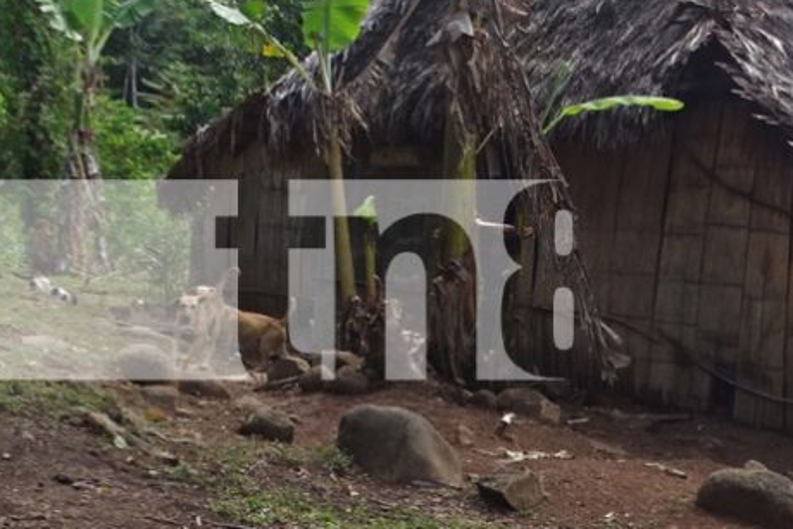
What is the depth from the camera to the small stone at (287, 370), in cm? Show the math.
Opposite edges: (265, 371), (309, 363)
Real size parallel to the image plane ≈ 26.1 cm
Size in pixels = sqrt((309 - 265)^2 + (371 - 363)^2) = 45 px
Focal length ≈ 1230 px
Depth = focal length * real size / size in pixels = 1230 * 26.1 / 45 = 713.4 cm
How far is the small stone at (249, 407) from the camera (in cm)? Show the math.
Opposite edges: (237, 413), (270, 404)
Real size parallel to the image plane ≈ 17.4 cm
Size in pixels = sqrt((270 - 237)^2 + (413 - 404)^2) = 34 px
Depth = focal length * real size / size in pixels = 1230 * 17.4 / 34 = 629.5 cm
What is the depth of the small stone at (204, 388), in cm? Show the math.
Opposite edges: (177, 388), (229, 391)
Real size parallel to the image plane ≈ 27.8 cm
Size in pixels = sqrt((229 - 177)^2 + (391 - 388)^2) = 52 px
Depth = focal length * real size / size in pixels = 1230 * 27.8 / 52 = 657.6 cm
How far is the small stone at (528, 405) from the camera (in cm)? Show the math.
Opposite edges: (497, 394), (561, 413)
Real size parallel to the image plane ≈ 36.8 cm
Size in pixels = sqrt((561 - 497)^2 + (413 - 394)^2) = 67 px
Depth = focal length * real size / size in pixels = 1230 * 36.8 / 67 = 675.6 cm
